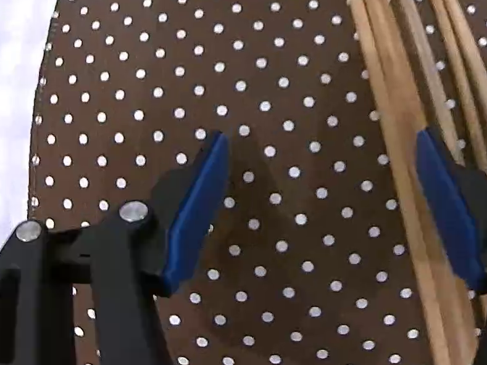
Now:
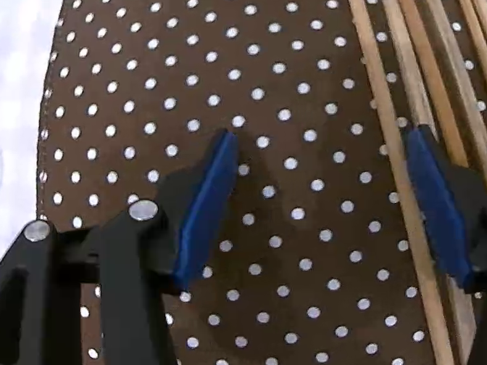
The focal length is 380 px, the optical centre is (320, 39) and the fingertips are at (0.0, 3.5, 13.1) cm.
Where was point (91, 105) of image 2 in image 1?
[83, 93]
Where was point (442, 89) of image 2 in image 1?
[415, 85]
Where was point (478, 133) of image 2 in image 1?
[446, 129]
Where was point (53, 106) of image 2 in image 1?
[47, 94]
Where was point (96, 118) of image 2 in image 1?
[88, 105]
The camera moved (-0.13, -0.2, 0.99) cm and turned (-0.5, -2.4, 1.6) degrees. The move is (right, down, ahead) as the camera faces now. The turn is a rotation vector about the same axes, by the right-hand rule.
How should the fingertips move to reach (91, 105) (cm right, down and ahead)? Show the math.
Same point in image 1: (83, 93)
Lens distortion: too large to triangulate
Depth by eye ≈ 12.2 cm
Right of the camera ≈ -8.6 cm
Down from the camera ≈ 2.5 cm
From the fingertips = (right, down, depth) − fingertips = (-8.6, 2.5, 12.2) − (0.0, 3.5, 13.1) = (-8.6, -1.0, -0.9) cm
Is that point where the fingertips would close? no
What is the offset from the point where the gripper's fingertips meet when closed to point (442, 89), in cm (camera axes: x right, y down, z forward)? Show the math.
Same point in image 1: (415, 85)
Lens distortion: too large to triangulate
Depth by eye ≈ 12.8 cm
Right of the camera ≈ 4.3 cm
Down from the camera ≈ 1.8 cm
From the fingertips = (right, down, depth) − fingertips = (4.3, 1.8, 12.8) − (0.0, 3.5, 13.1) = (4.3, -1.7, -0.3) cm
Is that point where the fingertips would close? maybe
